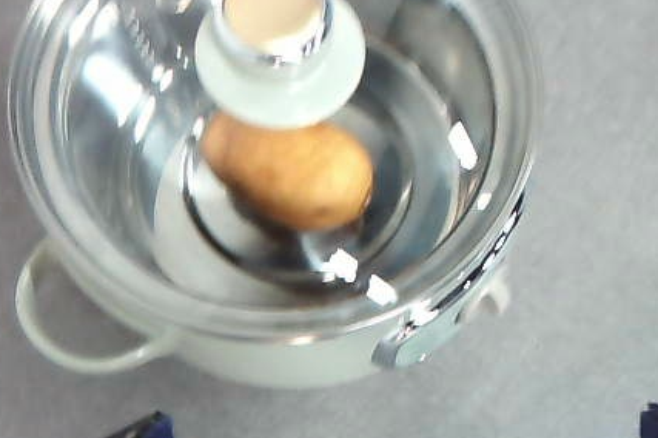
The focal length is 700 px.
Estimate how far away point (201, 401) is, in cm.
42.8
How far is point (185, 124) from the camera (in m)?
0.413
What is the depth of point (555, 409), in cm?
43.7
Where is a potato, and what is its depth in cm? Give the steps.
Pixel: (305, 179)
Endpoints: (211, 167), (372, 181)
Apparent size = √((372 - 211)² + (181 - 167)²) = 162 px
Real size ≈ 8.4 cm
Depth = focal length · real size / apparent size = 700 · 8.4 / 162 = 36.3 cm
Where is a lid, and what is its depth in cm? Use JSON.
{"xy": [390, 19], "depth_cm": 40.2}
